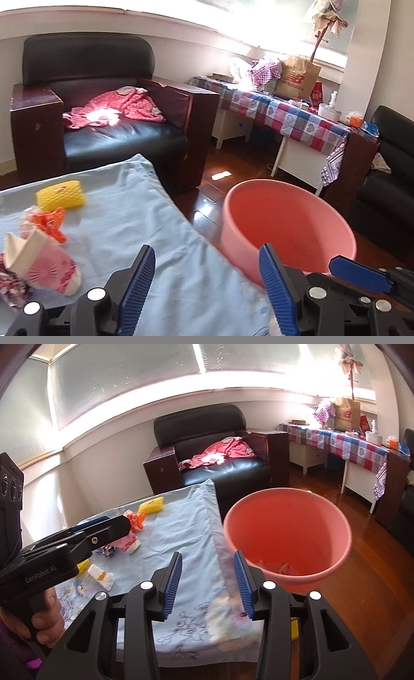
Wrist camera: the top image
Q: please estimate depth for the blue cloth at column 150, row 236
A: Looks like 0.304 m.
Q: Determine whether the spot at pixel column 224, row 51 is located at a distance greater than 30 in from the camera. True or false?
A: True.
